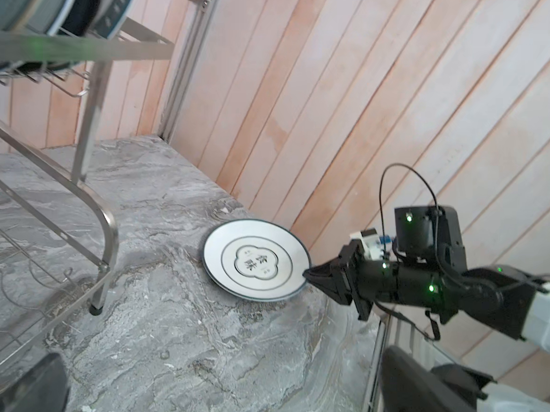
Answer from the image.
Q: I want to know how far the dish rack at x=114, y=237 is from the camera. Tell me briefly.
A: About 33.5 cm.
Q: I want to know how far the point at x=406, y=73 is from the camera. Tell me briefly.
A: About 67.0 cm.
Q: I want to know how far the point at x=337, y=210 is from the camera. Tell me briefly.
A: About 79.0 cm.
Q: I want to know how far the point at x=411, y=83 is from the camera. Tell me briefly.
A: About 67.1 cm.
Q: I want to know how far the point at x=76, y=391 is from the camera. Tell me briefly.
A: About 31.6 cm.
